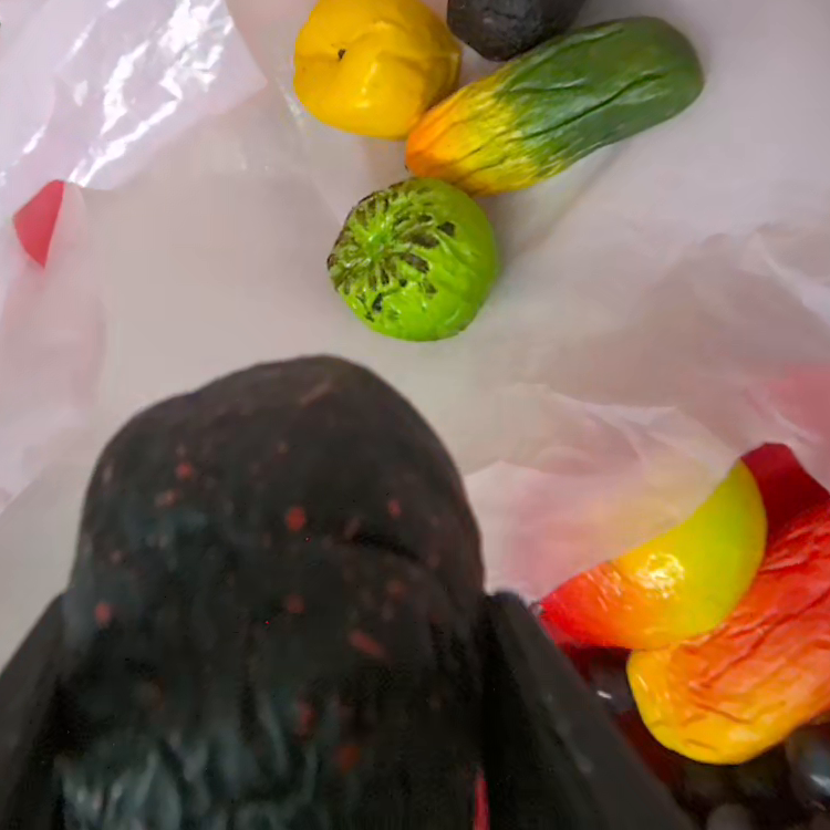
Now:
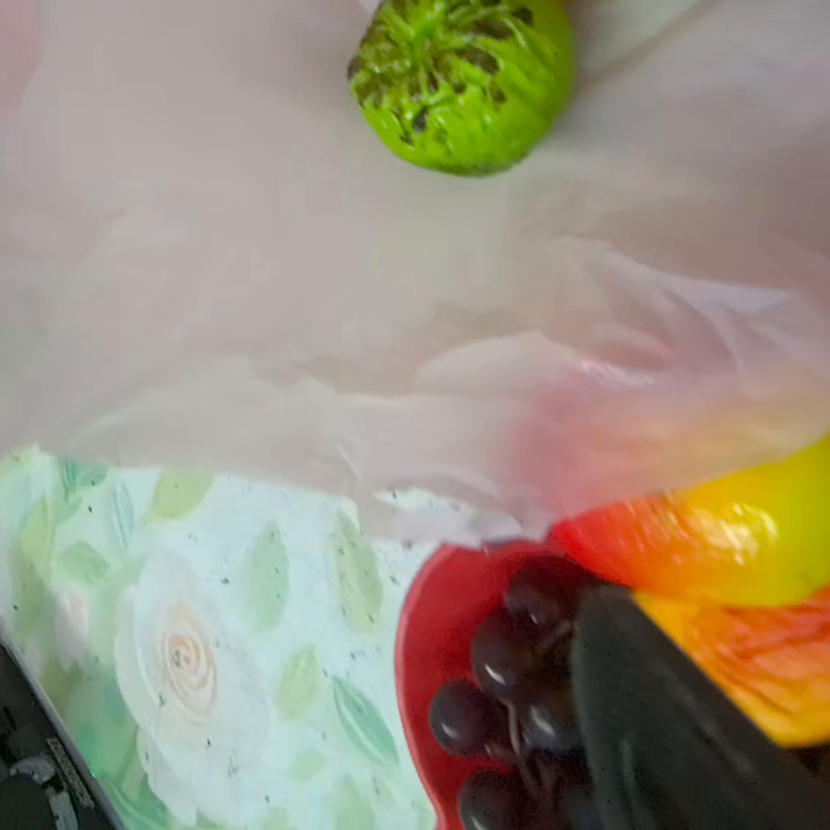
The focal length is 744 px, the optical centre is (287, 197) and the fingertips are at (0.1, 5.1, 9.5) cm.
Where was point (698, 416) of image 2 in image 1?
[622, 503]
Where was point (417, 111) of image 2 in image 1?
[375, 298]
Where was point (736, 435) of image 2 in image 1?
[648, 511]
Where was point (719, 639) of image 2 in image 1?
[690, 677]
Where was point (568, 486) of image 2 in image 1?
[542, 573]
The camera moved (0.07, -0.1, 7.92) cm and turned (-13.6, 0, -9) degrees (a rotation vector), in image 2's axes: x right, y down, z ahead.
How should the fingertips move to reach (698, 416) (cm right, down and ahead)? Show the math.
Same point in image 1: (622, 503)
Lens distortion: small
Corrected for the turn = (622, 503) rotated by (13.6, 0, 9) degrees = (563, 356)
Disparity in x = 563 - 698 = -135 px
Pixels from centre = 563 - 287 = 276 px
Depth = (focal length * move right - pixels from centre * move ahead) / disparity = (744 * 0.07 - 276 * 7.92) / (-135) = (52.08 - 2185.92) / (-135) = -2133.84 / (-135) = 15.8 cm
Right of the camera ≈ 8.7 cm
Down from the camera ≈ 4.4 cm
From the fingertips = (right, down, depth) - fingertips = (8.7, 4.4, 15.8) - (0.1, 5.1, 9.5) = (8.6, -0.7, 6.3) cm
Between the fingers? no
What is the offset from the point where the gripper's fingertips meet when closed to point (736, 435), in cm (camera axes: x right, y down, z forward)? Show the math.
Same point in image 1: (648, 511)
Lens distortion: small
Corrected for the turn = (648, 511) rotated by (13.6, 0, 9) degrees = (585, 367)
Disparity in x = 585 - 736 = -151 px
Pixels from centre = 585 - 287 = 298 px
Depth = (focal length * move right - pixels from centre * move ahead) / disparity = (744 * 0.07 - 298 * 7.92) / (-151) = (52.08 - 2360.16) / (-151) = -2308.08 / (-151) = 15.3 cm
Right of the camera ≈ 9.2 cm
Down from the camera ≈ 4.5 cm
From the fingertips = (right, down, depth) - fingertips = (9.2, 4.5, 15.3) - (0.1, 5.1, 9.5) = (9.1, -0.6, 5.8) cm
Between the fingers? no
